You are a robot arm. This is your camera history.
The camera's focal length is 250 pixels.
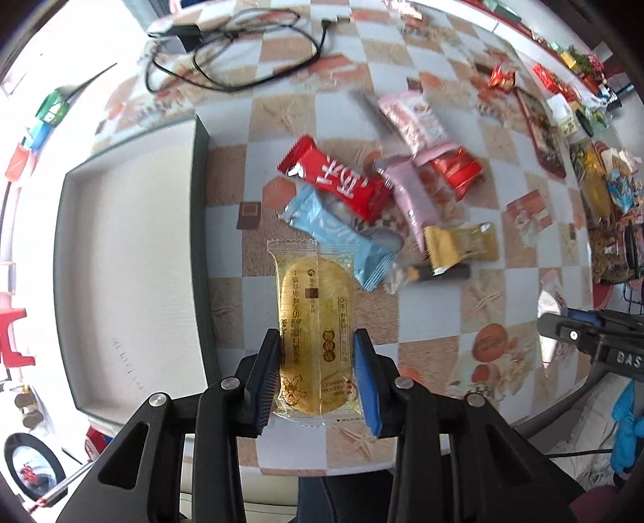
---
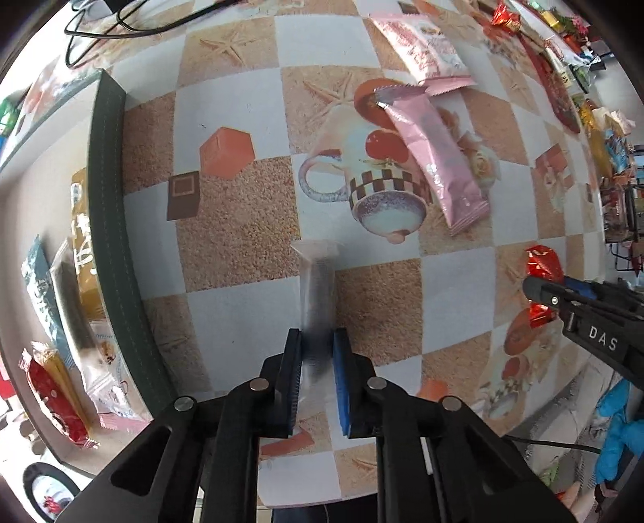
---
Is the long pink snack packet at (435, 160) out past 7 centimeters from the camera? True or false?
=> true
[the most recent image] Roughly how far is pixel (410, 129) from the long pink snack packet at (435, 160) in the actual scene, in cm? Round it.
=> 2 centimeters
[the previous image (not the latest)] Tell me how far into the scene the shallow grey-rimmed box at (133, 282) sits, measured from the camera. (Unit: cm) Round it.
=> 19 centimeters
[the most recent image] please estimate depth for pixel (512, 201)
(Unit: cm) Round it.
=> 14 centimeters
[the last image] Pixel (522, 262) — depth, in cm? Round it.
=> 15 centimeters
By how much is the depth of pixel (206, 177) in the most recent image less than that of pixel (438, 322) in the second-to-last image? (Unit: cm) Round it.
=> 9 centimeters
